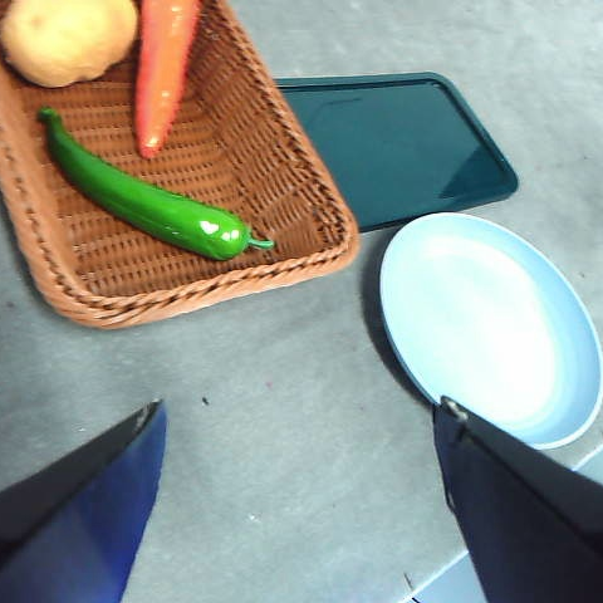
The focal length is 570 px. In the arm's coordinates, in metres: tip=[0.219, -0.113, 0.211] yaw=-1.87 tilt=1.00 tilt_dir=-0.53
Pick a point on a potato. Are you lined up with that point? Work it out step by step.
Potato: at (68, 33)
Going straight down, the gripper lands at: (169, 568)
Offset right in the picture ≈ -0.113 m
Offset up in the picture ≈ 0.298 m
Picture right, in the arm's axes = (cos(yaw), sin(yaw)) = (cos(-1.87), sin(-1.87)) = (-0.295, -0.956)
Picture up, in the arm's axes = (-sin(yaw), cos(yaw)) = (0.956, -0.295)
Move = offset right × picture right + offset up × picture up = -0.113 × (-0.295, -0.956) + 0.298 × (0.956, -0.295) = (0.318, 0.020) m
Goal = tip + move = (0.219, -0.113) + (0.318, 0.020) = (0.537, -0.093) m
Length of the move = √(0.318² + 0.020²) = 0.319 m
Lined up (within 0.02 m)? 0.319 ≥ 0.02, so no
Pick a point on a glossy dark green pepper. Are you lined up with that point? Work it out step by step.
Glossy dark green pepper: at (143, 196)
Going straight down, the gripper lands at: (169, 568)
Offset right in the picture ≈ -0.048 m
Offset up in the picture ≈ 0.198 m
Picture right, in the arm's axes = (cos(yaw), sin(yaw)) = (cos(-1.87), sin(-1.87)) = (-0.295, -0.956)
Picture up, in the arm's axes = (-sin(yaw), cos(yaw)) = (0.956, -0.295)
Move = offset right × picture right + offset up × picture up = -0.048 × (-0.295, -0.956) + 0.198 × (0.956, -0.295) = (0.203, -0.013) m
Goal = tip + move = (0.219, -0.113) + (0.203, -0.013) = (0.422, -0.126) m
Length of the move = √(0.203² + (-0.013)²) = 0.203 m
Lined up (within 0.02 m)? 0.203 ≥ 0.02, so no
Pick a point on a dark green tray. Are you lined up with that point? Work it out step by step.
Dark green tray: at (393, 143)
Going straight down, the gripper lands at: (169, 568)
Offset right in the picture ≈ 0.161 m
Offset up in the picture ≈ 0.371 m
Picture right, in the arm's axes = (cos(yaw), sin(yaw)) = (cos(-1.87), sin(-1.87)) = (-0.295, -0.956)
Picture up, in the arm's axes = (-sin(yaw), cos(yaw)) = (0.956, -0.295)
Move = offset right × picture right + offset up × picture up = 0.161 × (-0.295, -0.956) + 0.371 × (0.956, -0.295) = (0.307, -0.263) m
Goal = tip + move = (0.219, -0.113) + (0.307, -0.263) = (0.526, -0.376) m
Length of the move = √(0.307² + (-0.263)²) = 0.404 m
Lined up (within 0.02 m)? 0.404 ≥ 0.02, so no
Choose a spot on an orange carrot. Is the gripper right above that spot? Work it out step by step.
Orange carrot: at (163, 64)
Going straight down, the gripper lands at: (169, 568)
Offset right in the picture ≈ -0.052 m
Offset up in the picture ≈ 0.310 m
Picture right, in the arm's axes = (cos(yaw), sin(yaw)) = (cos(-1.87), sin(-1.87)) = (-0.295, -0.956)
Picture up, in the arm's axes = (-sin(yaw), cos(yaw)) = (0.956, -0.295)
Move = offset right × picture right + offset up × picture up = -0.052 × (-0.295, -0.956) + 0.310 × (0.956, -0.295) = (0.312, -0.042) m
Goal = tip + move = (0.219, -0.113) + (0.312, -0.042) = (0.531, -0.155) m
Length of the move = √(0.312² + (-0.042)²) = 0.315 m
Lined up (within 0.02 m)? 0.315 ≥ 0.02, so no
